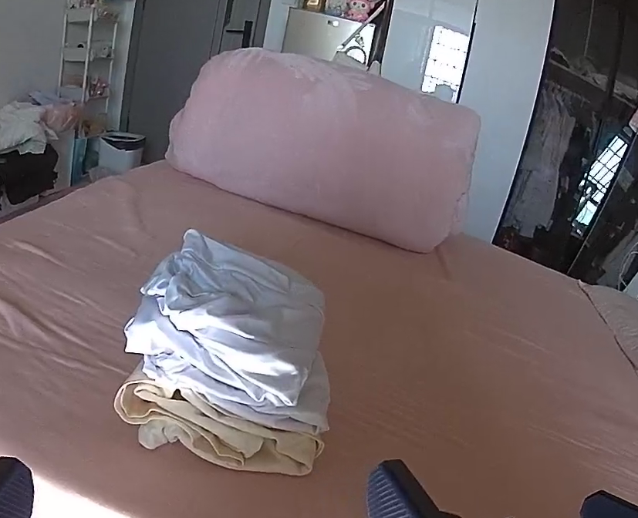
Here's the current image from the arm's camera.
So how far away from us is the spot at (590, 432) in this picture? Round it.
about 73 centimetres
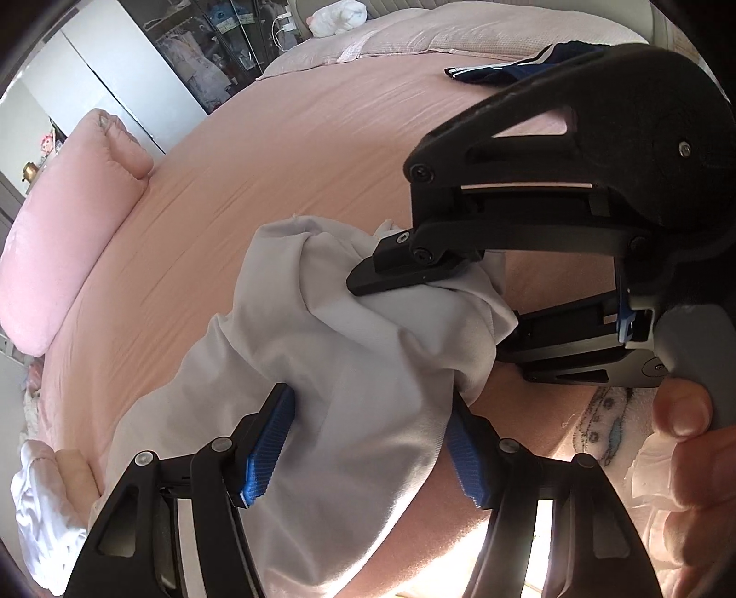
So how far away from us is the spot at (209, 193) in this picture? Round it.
about 33 centimetres
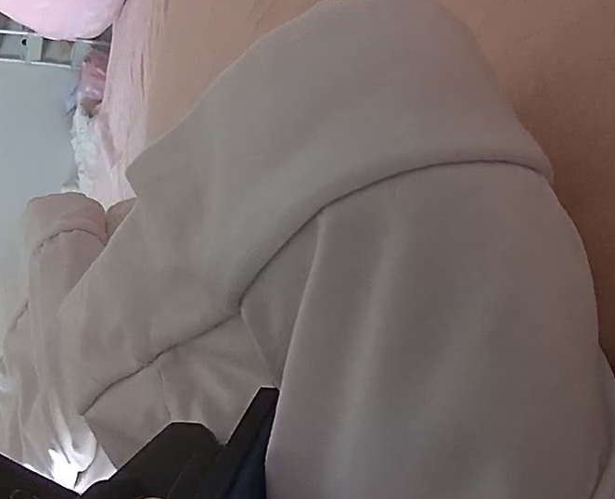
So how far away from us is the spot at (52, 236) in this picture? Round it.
about 30 centimetres
